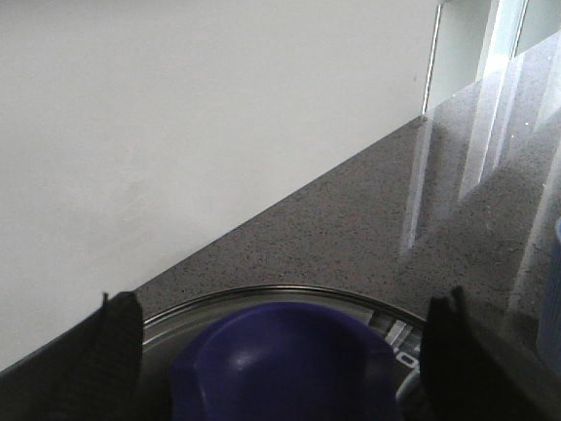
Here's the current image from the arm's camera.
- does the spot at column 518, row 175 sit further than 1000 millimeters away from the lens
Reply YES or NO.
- NO
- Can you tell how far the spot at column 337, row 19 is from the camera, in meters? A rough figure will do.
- Roughly 0.49 meters
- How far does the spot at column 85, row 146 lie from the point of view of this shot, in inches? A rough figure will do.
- Roughly 13 inches
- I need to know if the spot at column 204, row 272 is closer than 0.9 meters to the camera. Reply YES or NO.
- YES
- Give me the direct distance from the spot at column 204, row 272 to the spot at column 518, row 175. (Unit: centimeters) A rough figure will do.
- Roughly 40 centimeters
